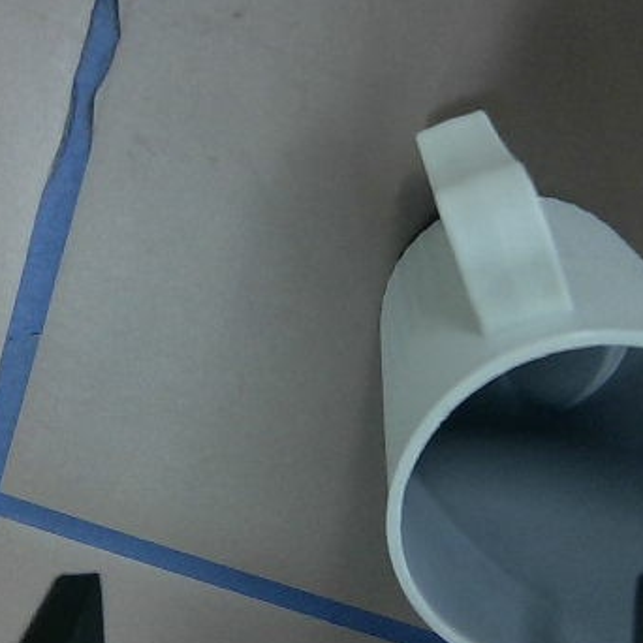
Operator: To bring the camera into contact with one of the cup or the handle, which needs less travel?
Robot: the handle
Operator: Moving the handle away from the photo's centre by pushing: which side is the pusher on, left or right?
Robot: left
